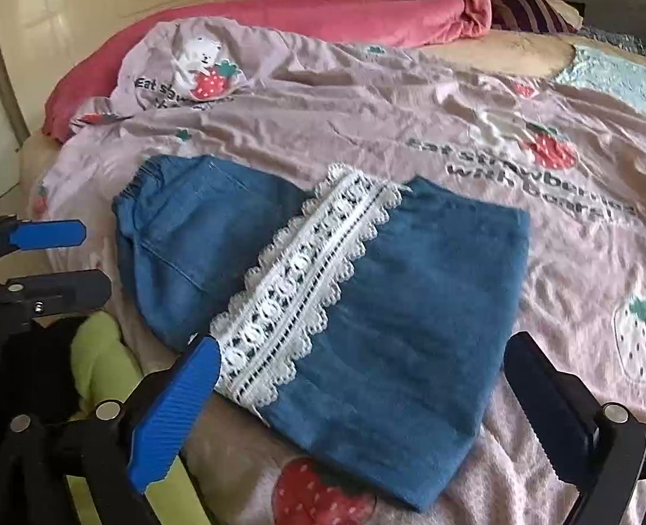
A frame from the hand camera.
**What depth would a depth sensor at the camera report for point <360, 51>?**
61.8 cm from the camera.

**What's the additional depth of point <335, 61> compared with point <151, 298>?**
34.8 cm more distance.

**the depth at point <645, 213>?**
That's 25.9 cm.

**Point <112, 407> — depth?**
7.3 cm or so.

**How far back from the lens is point <450, 82>?**
Close to 47.1 cm.

**Find the real distance, not the image one, between point <335, 61> and point <645, 213>.**
~57.5 cm

**Can you estimate how far point <112, 407> is from point <119, 172>?**
Approximately 45.4 cm.

